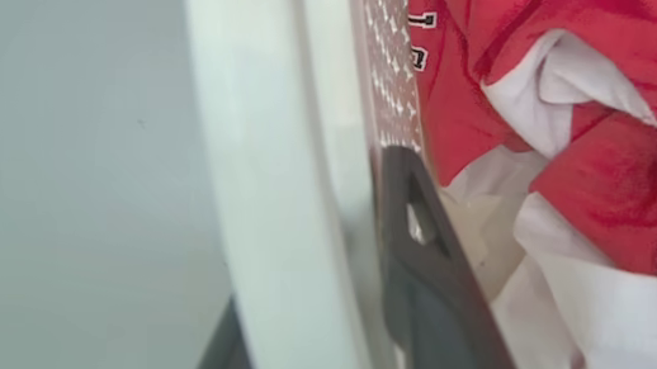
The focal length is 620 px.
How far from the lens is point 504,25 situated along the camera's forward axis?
6.89 inches

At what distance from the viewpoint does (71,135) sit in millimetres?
252

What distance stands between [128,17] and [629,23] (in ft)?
0.610

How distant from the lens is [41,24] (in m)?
0.250

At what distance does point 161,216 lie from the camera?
0.250m

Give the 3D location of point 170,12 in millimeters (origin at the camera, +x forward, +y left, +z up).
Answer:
(247, 63, 69)

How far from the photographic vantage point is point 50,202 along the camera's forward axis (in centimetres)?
25.3

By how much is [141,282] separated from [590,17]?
0.622 ft

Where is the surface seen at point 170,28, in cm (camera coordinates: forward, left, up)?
(24.7, 6.3, 6.3)

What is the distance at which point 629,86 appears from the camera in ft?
0.520

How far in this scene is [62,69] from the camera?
251 mm

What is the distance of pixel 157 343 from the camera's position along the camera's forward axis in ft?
0.822

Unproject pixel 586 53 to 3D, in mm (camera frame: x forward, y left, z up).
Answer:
(165, -71, 36)

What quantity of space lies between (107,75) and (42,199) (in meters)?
0.056

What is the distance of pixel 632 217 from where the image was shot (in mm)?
161
